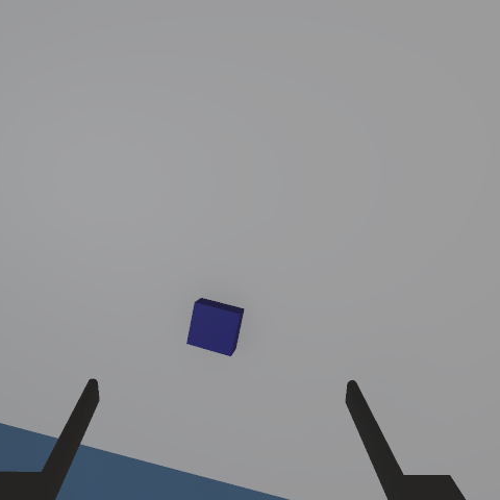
How far in the gripper's pointing direction does the spot at (51, 169) lie beyond the fingertips, in cm?
7 cm.
in gripper frame, up/down to the spot at (469, 220), in cm?
6 cm up.
How far to the side of the end effector does the spot at (321, 398) lie, in cm?
4 cm right.
Looking down the gripper's axis, how far ahead of the tips is the spot at (469, 220), in cm?
2 cm.
The spot at (469, 220) sideways from the fingers: how far, in cm?
9 cm right.
Up or down, in the image from the gripper's camera, to point the fingers at the block near (215, 326)?
Up.
How much do the fingers need to go left or right to get in line with the spot at (51, 169), in cm?
8 cm left.
From the end effector's own viewpoint, up or down to point at the spot at (51, 169)?
Up.
